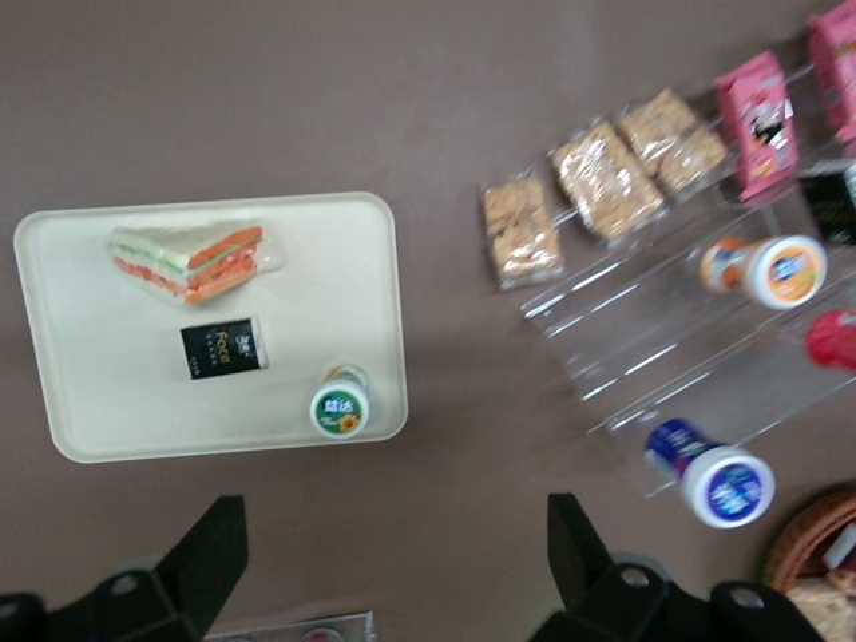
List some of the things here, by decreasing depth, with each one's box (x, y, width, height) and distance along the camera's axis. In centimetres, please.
- brown woven basket: [764, 488, 92, 105], 59.4 cm
- white tray: [15, 193, 393, 270], 54.9 cm
- black snack box: [181, 317, 87, 63], 52.1 cm
- wrapped cracker pack: [548, 120, 117, 121], 50.8 cm
- wrapped cracker pack: [617, 88, 111, 111], 50.2 cm
- wrapped cracker pack: [481, 171, 83, 119], 50.1 cm
- white plastic bottle: [309, 365, 61, 75], 48.1 cm
- pink snack bag: [714, 51, 84, 150], 47.6 cm
- wrapped sandwich: [108, 222, 155, 83], 43.8 cm
- white plastic bottle: [700, 235, 127, 75], 39.6 cm
- white plastic bottle: [646, 419, 130, 109], 35.4 cm

